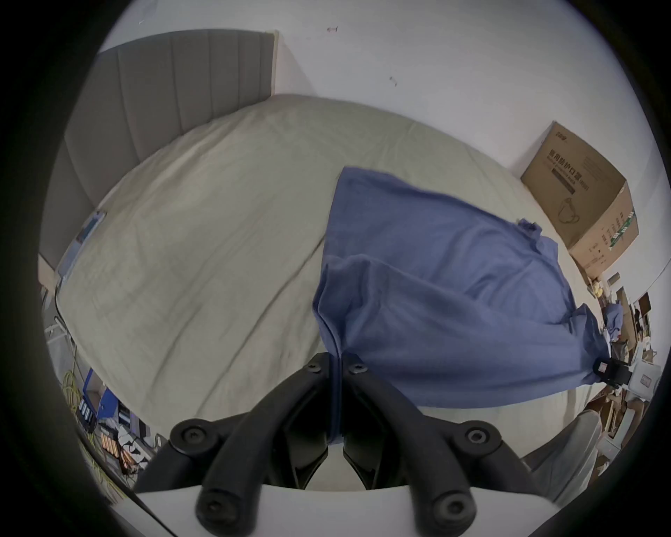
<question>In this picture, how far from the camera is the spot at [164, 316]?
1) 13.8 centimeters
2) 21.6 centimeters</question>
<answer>1</answer>
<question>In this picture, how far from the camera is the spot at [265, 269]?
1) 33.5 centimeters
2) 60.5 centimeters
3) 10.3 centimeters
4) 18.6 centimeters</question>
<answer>4</answer>
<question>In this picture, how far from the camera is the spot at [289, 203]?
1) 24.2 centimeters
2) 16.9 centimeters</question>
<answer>1</answer>
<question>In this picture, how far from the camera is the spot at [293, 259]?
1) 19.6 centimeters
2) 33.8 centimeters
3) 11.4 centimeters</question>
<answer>1</answer>
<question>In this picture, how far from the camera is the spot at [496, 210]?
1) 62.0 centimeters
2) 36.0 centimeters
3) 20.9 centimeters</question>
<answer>2</answer>
